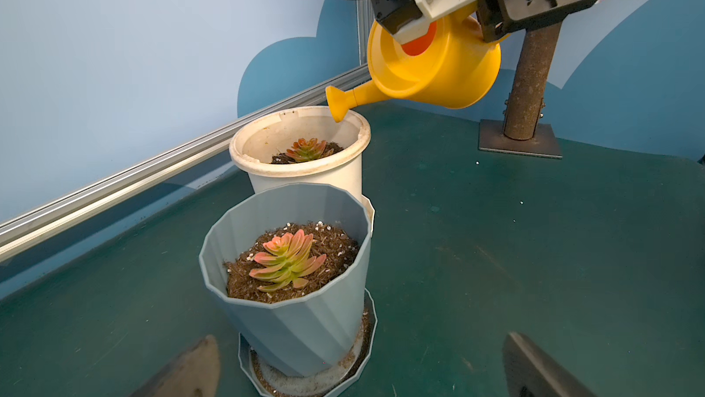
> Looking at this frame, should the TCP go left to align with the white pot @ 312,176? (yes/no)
yes
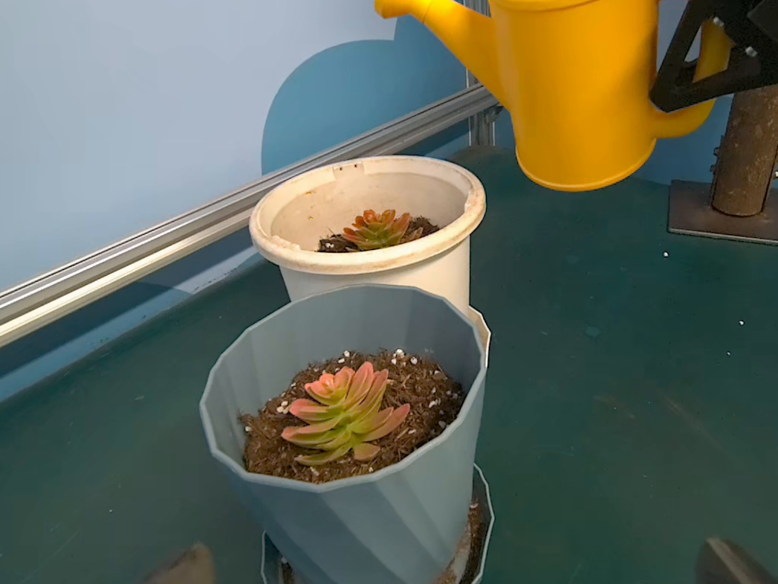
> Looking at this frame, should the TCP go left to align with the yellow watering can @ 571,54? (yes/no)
no
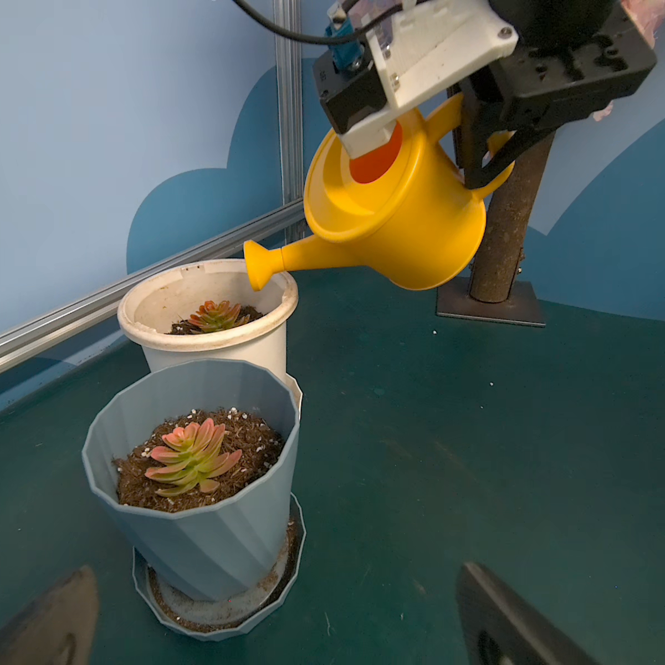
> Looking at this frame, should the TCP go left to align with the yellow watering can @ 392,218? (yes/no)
no
